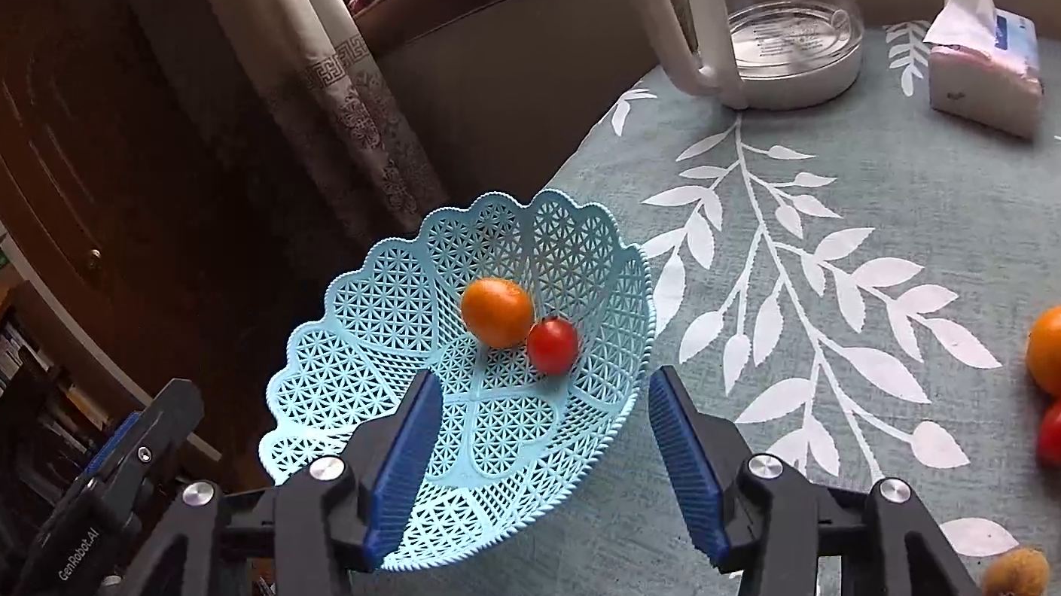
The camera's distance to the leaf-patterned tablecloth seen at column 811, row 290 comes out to 19.9 cm.
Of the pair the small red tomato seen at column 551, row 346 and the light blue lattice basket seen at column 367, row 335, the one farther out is the light blue lattice basket.
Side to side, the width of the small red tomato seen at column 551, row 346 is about 2.6 cm.
